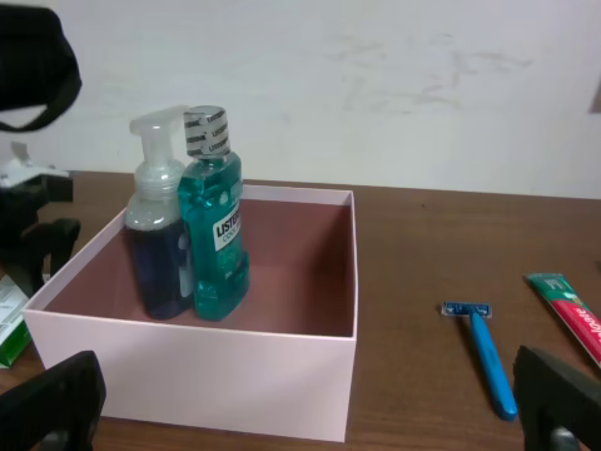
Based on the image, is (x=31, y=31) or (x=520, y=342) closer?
(x=31, y=31)

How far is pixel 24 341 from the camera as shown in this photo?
1.053 feet

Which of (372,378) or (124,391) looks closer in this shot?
(124,391)

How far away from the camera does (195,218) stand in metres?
0.31

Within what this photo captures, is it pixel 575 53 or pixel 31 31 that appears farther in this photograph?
pixel 575 53

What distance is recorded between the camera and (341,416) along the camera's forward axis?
0.803 feet

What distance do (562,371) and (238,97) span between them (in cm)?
56.5

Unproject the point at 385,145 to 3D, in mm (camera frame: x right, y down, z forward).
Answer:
(124, -117, 597)

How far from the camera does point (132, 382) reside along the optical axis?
24.6 centimetres

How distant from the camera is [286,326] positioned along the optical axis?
35.4 cm

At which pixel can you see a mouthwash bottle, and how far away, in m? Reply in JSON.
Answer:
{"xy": [214, 226], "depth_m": 0.312}

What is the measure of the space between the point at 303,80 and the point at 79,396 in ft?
1.76

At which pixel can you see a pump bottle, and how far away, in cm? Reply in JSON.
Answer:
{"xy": [158, 226], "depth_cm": 31.1}

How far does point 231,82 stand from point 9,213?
37.1 centimetres

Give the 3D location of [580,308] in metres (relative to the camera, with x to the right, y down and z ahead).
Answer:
(0.243, 0.072, 0.352)

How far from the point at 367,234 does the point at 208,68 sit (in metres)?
0.32

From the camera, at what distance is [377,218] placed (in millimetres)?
534

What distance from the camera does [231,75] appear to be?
0.57 m

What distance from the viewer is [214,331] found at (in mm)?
217
